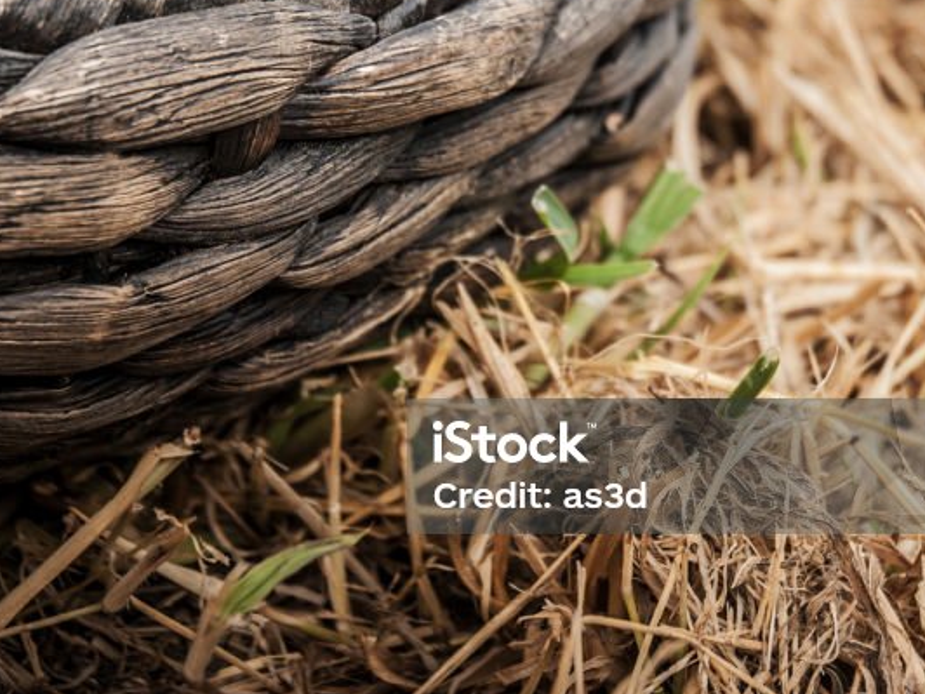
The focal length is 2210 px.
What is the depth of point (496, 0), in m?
0.42
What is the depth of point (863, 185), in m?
0.57
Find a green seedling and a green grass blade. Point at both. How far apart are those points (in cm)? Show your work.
Green seedling: at (609, 251), depth ≈ 50.5 cm
Green grass blade: at (273, 574), depth ≈ 41.0 cm
Offset in the image plane ≈ 8.7 cm
Depth offset = 50.5 - 41.0 = 9.5 cm
Straight-line distance = √(offset in the image plane² + depth offset²) = √(8.7² + 9.5²) = 12.9 cm
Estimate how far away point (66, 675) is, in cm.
41.6
